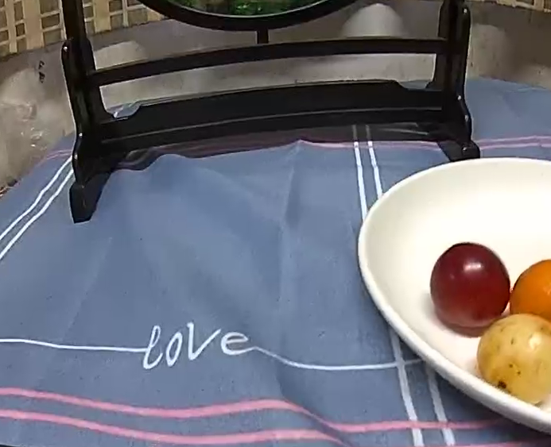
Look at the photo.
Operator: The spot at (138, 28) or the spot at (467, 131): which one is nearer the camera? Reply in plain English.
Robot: Comparing how far the spot at (138, 28) and the spot at (467, 131) are from the camera, the nearer is the spot at (467, 131).
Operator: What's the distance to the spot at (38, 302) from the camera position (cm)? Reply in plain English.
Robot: Measured from the camera, the spot at (38, 302) is 29.6 centimeters away.
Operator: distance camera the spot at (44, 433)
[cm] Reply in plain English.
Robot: Relative to the camera, the spot at (44, 433) sits at a depth of 20.5 centimeters.
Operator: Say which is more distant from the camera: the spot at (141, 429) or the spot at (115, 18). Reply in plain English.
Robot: Between the spot at (141, 429) and the spot at (115, 18), the object deeper in the scene is the spot at (115, 18).
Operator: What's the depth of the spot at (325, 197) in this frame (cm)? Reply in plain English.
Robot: The spot at (325, 197) appears at a camera distance of 36.7 centimeters.
